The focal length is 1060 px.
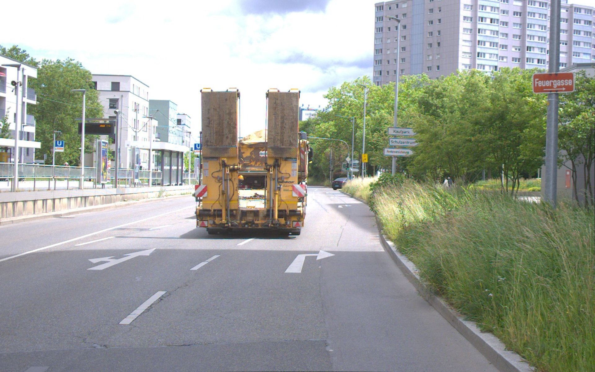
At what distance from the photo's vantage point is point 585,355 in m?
7.35

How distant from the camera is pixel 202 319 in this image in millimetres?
11203

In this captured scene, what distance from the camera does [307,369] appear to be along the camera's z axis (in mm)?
8417

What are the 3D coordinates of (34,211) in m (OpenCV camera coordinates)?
(-8.31, 0.94, 33.82)

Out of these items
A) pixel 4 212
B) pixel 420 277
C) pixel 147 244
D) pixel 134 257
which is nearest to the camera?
pixel 420 277

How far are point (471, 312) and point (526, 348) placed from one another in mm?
2268

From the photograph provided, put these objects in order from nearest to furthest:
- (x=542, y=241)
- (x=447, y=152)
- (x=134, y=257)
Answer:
1. (x=542, y=241)
2. (x=134, y=257)
3. (x=447, y=152)

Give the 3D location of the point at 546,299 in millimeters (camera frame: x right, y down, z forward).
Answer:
(2074, 965, 8772)

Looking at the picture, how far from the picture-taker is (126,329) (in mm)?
10433

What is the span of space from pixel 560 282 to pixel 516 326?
621mm

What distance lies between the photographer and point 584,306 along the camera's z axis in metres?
8.06

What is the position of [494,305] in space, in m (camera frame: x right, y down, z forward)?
(1.86, 1.15, 9.95)

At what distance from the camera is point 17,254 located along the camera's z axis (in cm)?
1951

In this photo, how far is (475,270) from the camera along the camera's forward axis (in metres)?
10.5

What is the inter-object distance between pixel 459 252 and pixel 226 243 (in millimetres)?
11400

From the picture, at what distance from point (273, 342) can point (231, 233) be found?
16.6 m

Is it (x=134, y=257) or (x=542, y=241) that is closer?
(x=542, y=241)

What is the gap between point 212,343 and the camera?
9.67 metres

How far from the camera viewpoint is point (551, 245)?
10.9m

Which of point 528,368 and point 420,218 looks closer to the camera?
point 528,368

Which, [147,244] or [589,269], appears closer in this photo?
[589,269]

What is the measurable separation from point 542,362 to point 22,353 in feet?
14.1

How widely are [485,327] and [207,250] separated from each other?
11.6 m
